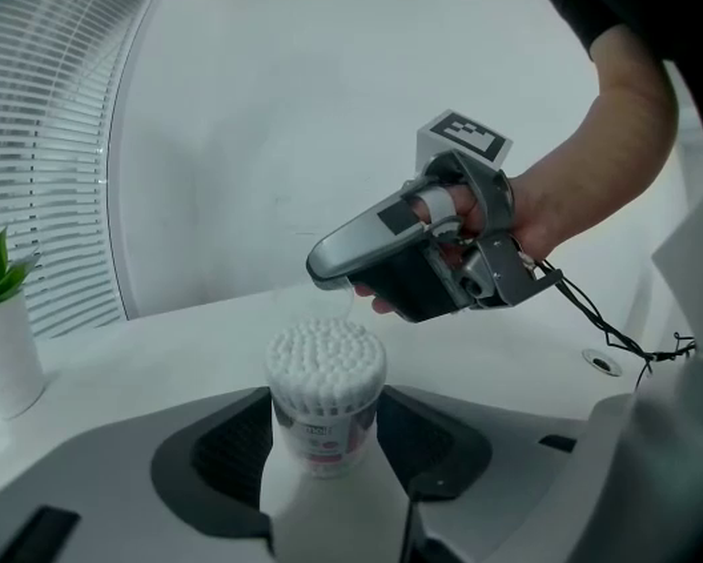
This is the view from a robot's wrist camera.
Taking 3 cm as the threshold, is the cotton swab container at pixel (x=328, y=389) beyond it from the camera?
Yes.
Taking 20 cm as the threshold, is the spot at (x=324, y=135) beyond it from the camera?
Yes.
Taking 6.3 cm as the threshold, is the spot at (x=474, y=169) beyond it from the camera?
Yes.
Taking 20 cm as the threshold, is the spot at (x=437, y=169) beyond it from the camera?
No.
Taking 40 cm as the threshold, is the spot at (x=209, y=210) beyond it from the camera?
Yes.
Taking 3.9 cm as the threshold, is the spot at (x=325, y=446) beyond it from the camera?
Yes.
